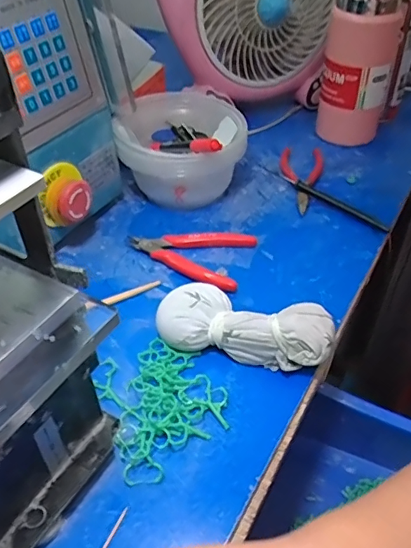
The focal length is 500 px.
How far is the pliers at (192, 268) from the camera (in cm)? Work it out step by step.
Edges: (131, 243), (235, 280)
Real size across the line of sight ≈ 10.8 cm
Apparent size = sqrt((235 - 131)^2 + (280 - 243)^2) = 110 px
Distance from the camera = focal length * real size / apparent size = 500 * 10.8 / 110 = 49.1 cm
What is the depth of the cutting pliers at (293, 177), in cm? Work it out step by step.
Edges: (287, 147), (303, 215)
Real size across the line of sight ≈ 8.1 cm
Apparent size = sqrt((303 - 287)^2 + (215 - 147)^2) = 70 px
Distance from the camera = focal length * real size / apparent size = 500 * 8.1 / 70 = 57.9 cm
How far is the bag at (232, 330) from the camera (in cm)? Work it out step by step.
Edges: (156, 312), (333, 344)
Real size across the line of sight ≈ 14.4 cm
Apparent size = sqrt((333 - 156)^2 + (344 - 312)^2) = 180 px
Distance from the camera = focal length * real size / apparent size = 500 * 14.4 / 180 = 40.0 cm
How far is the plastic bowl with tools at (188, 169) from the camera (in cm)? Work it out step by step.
Edges: (115, 145), (247, 145)
Real size across the line of sight ≈ 14.2 cm
Apparent size = 247 - 115 = 132 px
Distance from the camera = focal length * real size / apparent size = 500 * 14.2 / 132 = 53.8 cm
